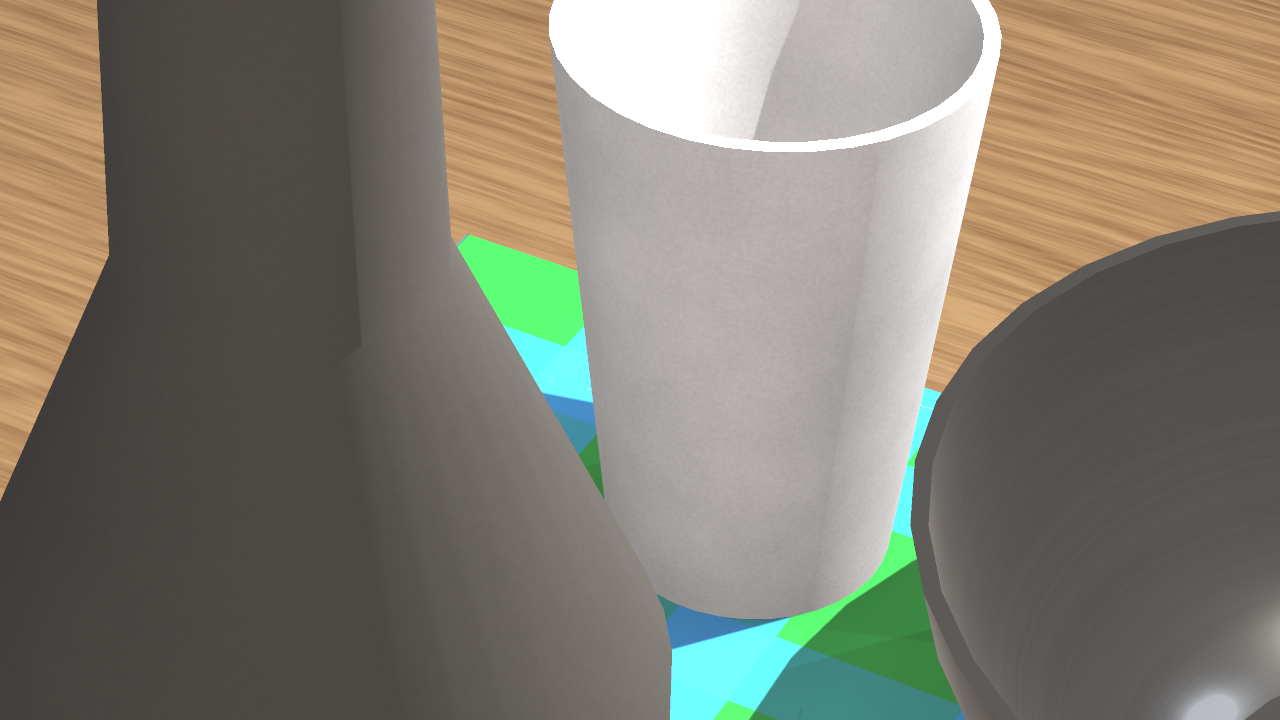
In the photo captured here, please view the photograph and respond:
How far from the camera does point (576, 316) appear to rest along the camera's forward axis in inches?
27.38

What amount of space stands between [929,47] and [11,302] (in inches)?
50.99

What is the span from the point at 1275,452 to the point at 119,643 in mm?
356

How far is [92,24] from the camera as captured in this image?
2.060 m

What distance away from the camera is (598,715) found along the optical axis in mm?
321

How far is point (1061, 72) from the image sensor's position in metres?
2.038

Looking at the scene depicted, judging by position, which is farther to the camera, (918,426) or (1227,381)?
(918,426)

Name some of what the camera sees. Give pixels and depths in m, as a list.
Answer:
- cup [764, 271]: 0.560 m

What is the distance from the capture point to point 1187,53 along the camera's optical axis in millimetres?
2058

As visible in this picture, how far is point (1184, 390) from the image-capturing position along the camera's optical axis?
612 millimetres

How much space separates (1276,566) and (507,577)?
0.333 metres

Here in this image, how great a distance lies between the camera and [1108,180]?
1944 mm

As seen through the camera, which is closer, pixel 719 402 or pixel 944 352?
pixel 719 402

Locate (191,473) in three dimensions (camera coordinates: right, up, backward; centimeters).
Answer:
(-4.1, -1.0, -29.8)

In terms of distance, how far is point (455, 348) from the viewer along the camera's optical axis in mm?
304

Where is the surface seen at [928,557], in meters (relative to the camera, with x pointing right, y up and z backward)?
(0.047, -0.032, -0.530)

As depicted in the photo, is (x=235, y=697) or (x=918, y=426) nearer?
(x=235, y=697)

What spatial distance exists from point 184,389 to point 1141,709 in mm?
328
